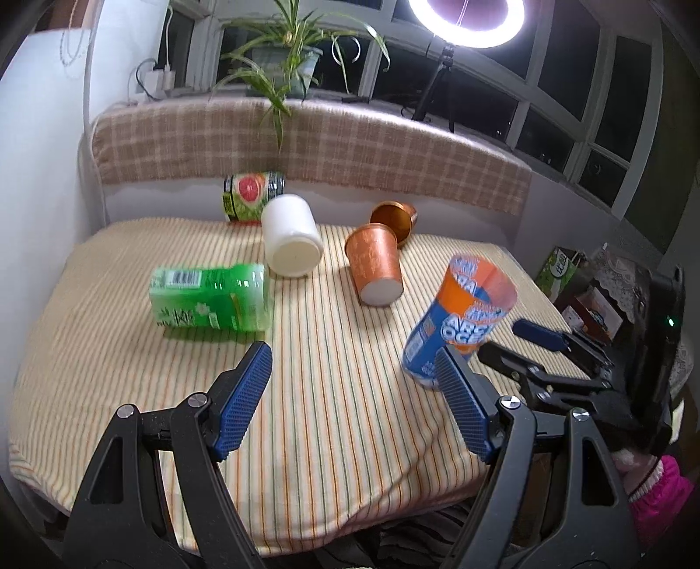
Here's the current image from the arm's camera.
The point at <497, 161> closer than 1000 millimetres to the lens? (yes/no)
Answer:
yes
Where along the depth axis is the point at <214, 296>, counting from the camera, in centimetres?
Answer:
~21.4 centimetres
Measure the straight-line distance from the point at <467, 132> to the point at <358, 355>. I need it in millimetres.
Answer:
~1347 millimetres
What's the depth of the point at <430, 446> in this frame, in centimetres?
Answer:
~19.9 centimetres
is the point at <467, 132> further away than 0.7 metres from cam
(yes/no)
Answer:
yes
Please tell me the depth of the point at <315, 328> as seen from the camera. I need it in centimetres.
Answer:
~28.1 centimetres
